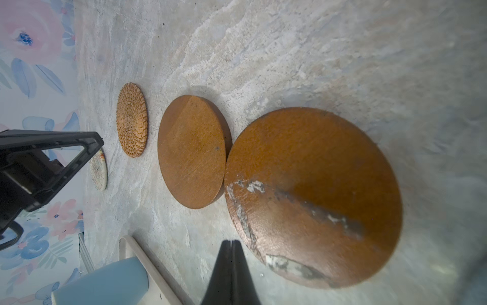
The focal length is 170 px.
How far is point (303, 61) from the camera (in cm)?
11.0
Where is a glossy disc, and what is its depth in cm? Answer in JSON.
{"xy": [316, 195], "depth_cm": 10.2}
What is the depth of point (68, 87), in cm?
51.4
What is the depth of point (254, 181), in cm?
12.8
